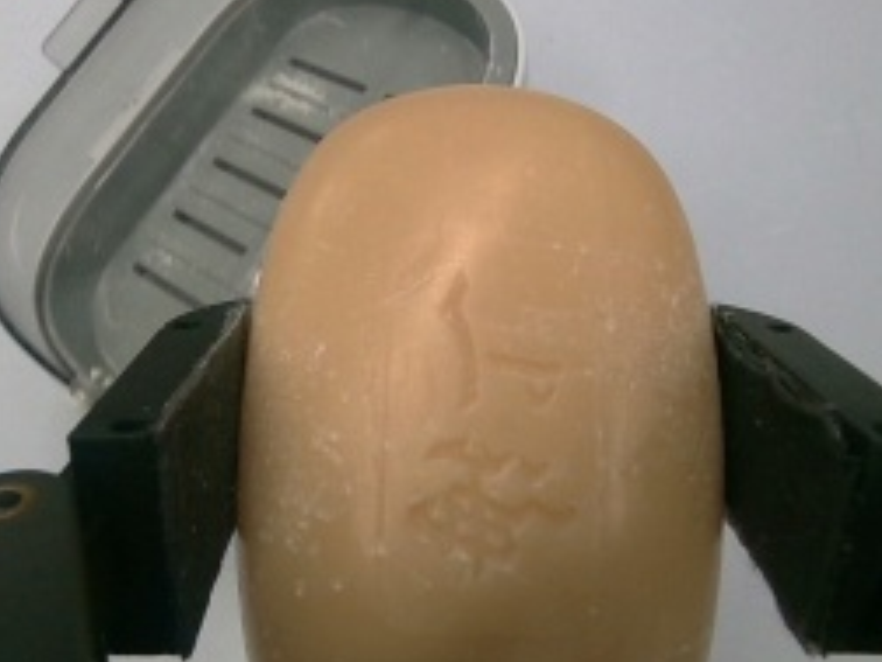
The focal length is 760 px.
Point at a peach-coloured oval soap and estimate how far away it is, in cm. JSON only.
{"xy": [481, 411], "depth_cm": 8.1}
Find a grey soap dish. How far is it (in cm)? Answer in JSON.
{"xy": [250, 47], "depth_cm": 19.1}
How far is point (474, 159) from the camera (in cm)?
9.2
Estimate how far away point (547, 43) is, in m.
0.218
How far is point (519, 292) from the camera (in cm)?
8.6
